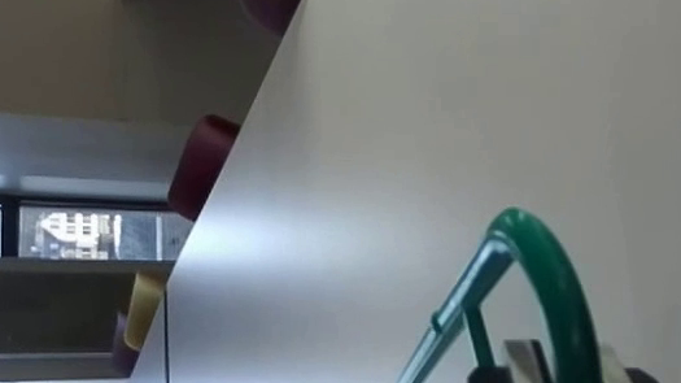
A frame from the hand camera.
### Kindly provide the distance between the table at x=602, y=61 and point x=49, y=98.
2.913 m.

### In this picture, how far from the camera is the table at x=602, y=61?
0.347 m.

### What depth would a depth sensor at the camera report for point x=84, y=313?
3.316 m.

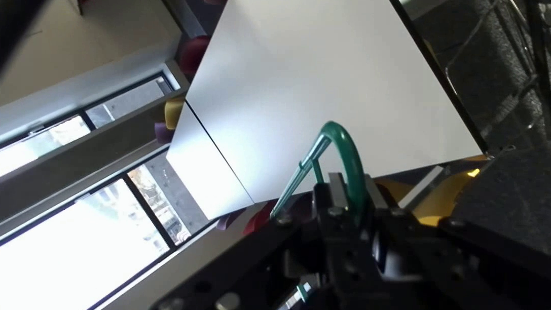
### Kindly provide the distance between point x=368, y=63 and point x=294, y=108.
0.401 m.

### In this picture, how far from the camera is point x=285, y=67?
1.130 m.

### What depth would a depth sensor at the camera report for point x=457, y=263?
0.092 m.

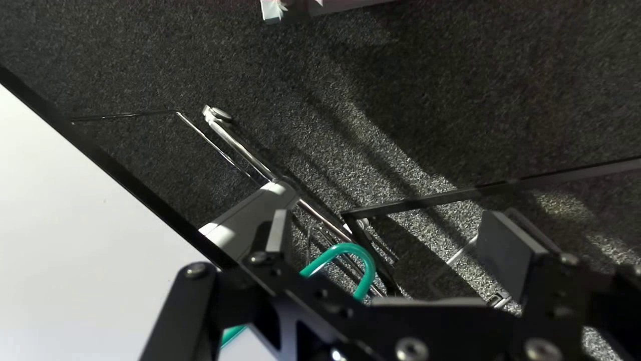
### Kindly provide the distance between point x=185, y=108 and the worktop at x=75, y=225.
0.804 m.

### In this picture, how far from the camera is the worktop at x=75, y=225?
0.337 m.

### What depth would a depth sensor at the camera report for point x=185, y=108?
1.075 m.

